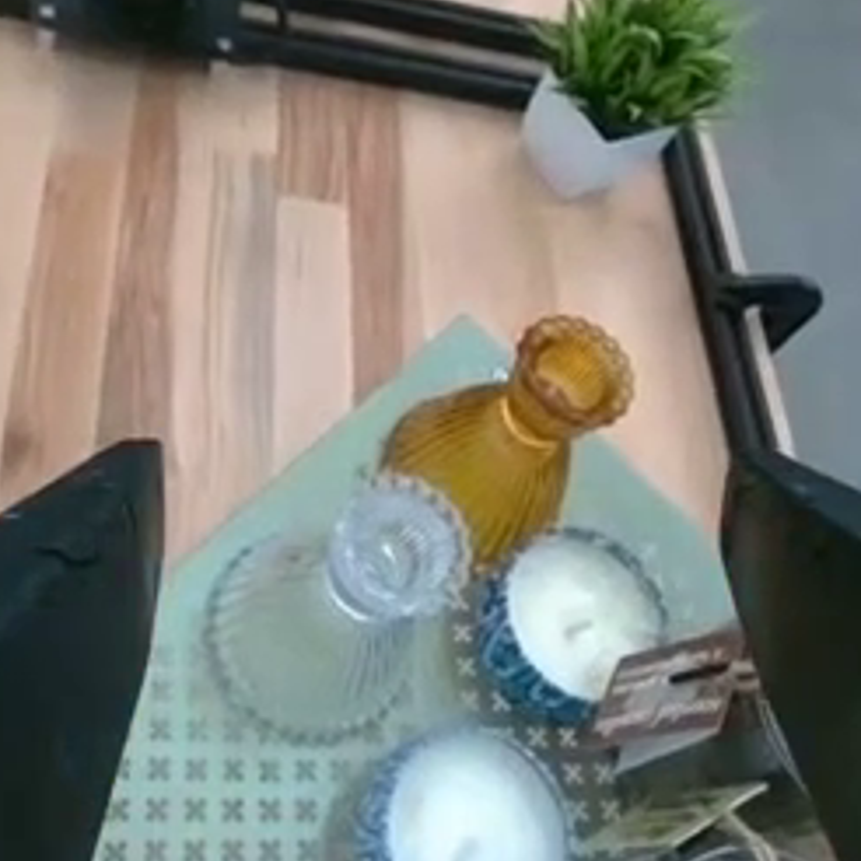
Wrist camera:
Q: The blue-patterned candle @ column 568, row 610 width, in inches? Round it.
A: 2 in.
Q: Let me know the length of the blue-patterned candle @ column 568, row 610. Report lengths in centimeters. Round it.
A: 6 cm.
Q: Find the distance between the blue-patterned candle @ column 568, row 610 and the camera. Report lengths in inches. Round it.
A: 14 in.
